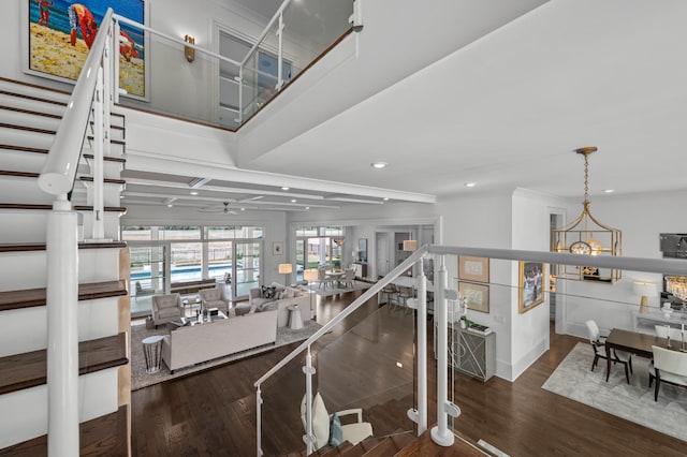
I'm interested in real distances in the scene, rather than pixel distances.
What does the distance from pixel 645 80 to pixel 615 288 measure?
585 centimetres

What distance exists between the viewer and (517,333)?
12.2 feet

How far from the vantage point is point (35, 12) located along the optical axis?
3010mm

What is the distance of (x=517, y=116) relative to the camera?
152cm

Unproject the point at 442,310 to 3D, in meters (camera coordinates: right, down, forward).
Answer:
(0.47, 0.39, 1.29)

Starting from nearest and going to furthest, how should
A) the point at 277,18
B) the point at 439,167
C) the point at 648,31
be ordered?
1. the point at 648,31
2. the point at 277,18
3. the point at 439,167

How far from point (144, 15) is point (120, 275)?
418 centimetres

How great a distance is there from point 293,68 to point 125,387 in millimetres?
2206

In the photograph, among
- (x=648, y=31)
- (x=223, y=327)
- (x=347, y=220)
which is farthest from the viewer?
(x=347, y=220)

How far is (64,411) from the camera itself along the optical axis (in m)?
0.43

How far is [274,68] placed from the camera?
2379 millimetres

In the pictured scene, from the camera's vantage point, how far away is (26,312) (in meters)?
1.05

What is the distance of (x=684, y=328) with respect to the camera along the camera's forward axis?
3.36 feet

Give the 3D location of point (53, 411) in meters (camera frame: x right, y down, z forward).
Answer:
(-0.45, 0.28, 0.42)

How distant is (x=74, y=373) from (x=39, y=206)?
56.9 inches

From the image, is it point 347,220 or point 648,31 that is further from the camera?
point 347,220

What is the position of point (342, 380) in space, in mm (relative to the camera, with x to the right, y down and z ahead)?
(-7, 2064, 3711)

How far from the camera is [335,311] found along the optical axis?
812 centimetres

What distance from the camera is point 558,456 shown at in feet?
3.36

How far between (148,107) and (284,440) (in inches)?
157

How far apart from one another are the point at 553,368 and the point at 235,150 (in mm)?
3079

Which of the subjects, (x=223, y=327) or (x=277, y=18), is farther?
(x=223, y=327)

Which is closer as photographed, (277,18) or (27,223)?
(27,223)
